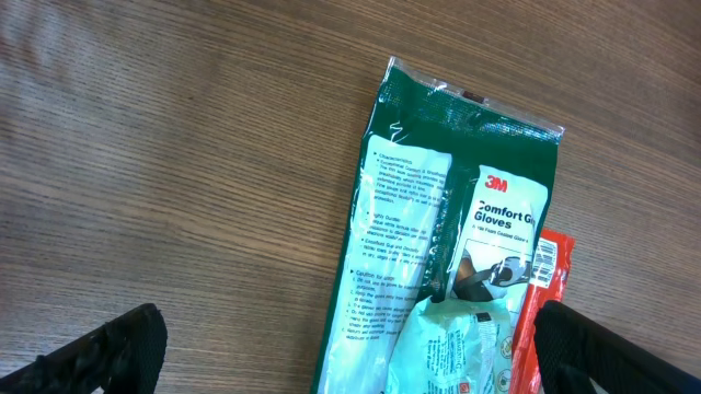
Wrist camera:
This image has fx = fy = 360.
Prompt: 3 inches — is the point at (156, 213) closer than that to the camera? Return a boolean.
Response: False

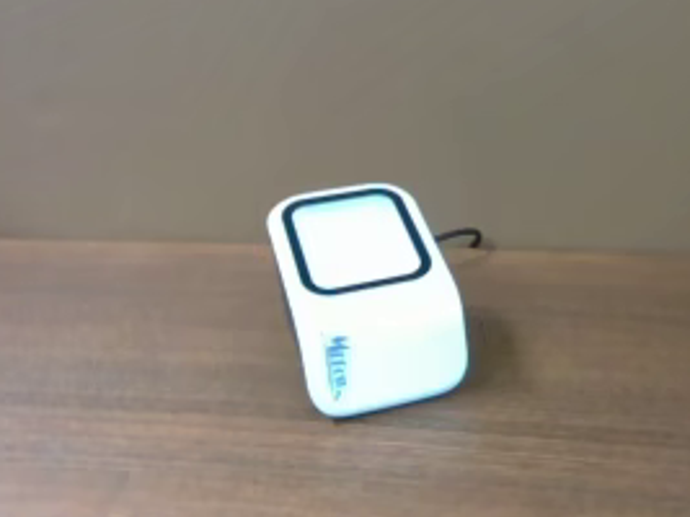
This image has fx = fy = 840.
Prompt: 10 inches — is the point at (112, 505) closer than that to the camera? Return a boolean.
Response: False

